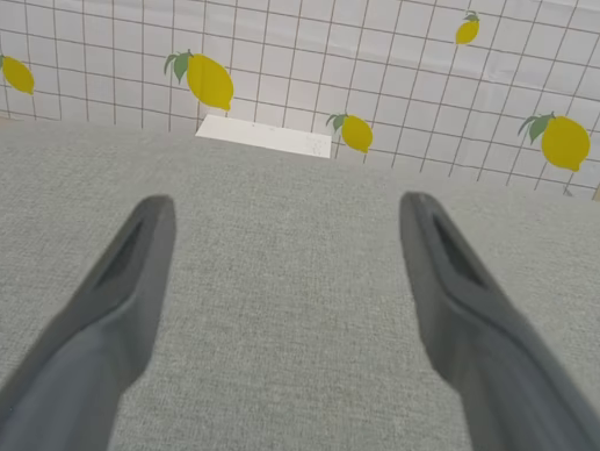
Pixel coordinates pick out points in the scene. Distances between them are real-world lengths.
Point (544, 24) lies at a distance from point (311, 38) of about 0.35 metres.
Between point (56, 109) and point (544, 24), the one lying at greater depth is point (56, 109).
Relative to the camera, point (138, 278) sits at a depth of 0.09 metres.
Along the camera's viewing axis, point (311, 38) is 0.87 metres out.
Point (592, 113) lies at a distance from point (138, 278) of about 0.97 metres.
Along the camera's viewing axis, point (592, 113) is 0.91 metres out.
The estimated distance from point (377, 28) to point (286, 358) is 0.70 metres.
